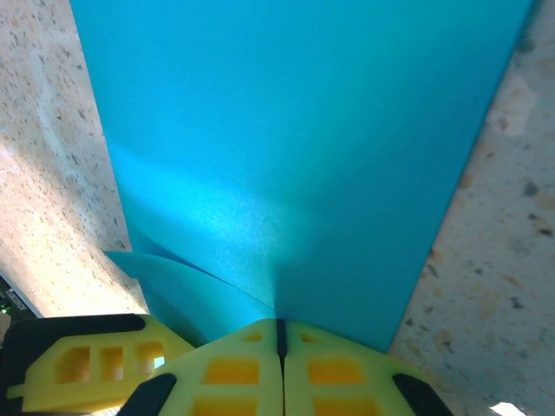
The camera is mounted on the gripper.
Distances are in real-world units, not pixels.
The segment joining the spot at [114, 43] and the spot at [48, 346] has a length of 91 millimeters.
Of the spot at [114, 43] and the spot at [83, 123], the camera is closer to the spot at [114, 43].
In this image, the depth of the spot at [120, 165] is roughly 110 millimeters.
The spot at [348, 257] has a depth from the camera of 67 millimeters.
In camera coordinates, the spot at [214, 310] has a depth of 112 millimeters.
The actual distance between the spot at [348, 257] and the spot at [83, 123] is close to 103 millimeters.
